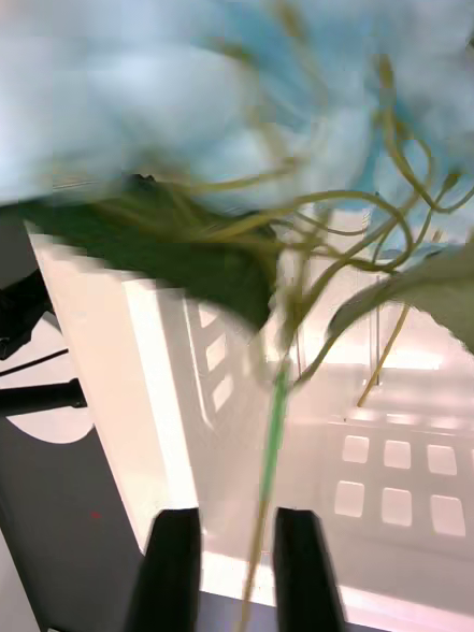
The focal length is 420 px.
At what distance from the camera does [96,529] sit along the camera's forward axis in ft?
2.166

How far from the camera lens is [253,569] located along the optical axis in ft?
0.702

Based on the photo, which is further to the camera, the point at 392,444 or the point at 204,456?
the point at 392,444

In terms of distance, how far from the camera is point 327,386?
28.2 centimetres

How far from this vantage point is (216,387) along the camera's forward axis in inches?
9.10

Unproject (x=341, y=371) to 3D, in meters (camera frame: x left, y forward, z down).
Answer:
(-0.068, 0.275, 0.036)

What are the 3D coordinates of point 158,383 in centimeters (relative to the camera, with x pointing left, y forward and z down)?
(3.6, 19.5, 3.1)

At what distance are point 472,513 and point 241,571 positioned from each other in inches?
4.89

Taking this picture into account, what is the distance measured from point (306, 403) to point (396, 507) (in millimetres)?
86

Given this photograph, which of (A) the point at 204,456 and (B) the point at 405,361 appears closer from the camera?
(A) the point at 204,456

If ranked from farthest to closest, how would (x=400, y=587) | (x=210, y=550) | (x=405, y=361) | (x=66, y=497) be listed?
(x=66, y=497) → (x=405, y=361) → (x=210, y=550) → (x=400, y=587)

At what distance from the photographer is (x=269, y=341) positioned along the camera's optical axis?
0.934ft

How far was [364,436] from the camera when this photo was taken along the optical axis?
0.897ft

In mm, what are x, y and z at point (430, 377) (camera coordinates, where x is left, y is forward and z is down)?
(-119, 259, 38)

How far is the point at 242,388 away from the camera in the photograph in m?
0.266

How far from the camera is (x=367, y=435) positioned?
0.274 m

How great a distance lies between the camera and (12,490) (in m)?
0.712

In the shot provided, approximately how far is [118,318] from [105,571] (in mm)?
565

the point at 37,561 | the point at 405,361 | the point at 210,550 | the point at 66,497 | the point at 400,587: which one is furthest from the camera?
the point at 37,561

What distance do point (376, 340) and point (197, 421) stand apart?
0.122 m

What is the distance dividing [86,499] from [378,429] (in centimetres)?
52.3

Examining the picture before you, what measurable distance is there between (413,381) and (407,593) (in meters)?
0.117

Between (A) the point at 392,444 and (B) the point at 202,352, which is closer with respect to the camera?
(B) the point at 202,352
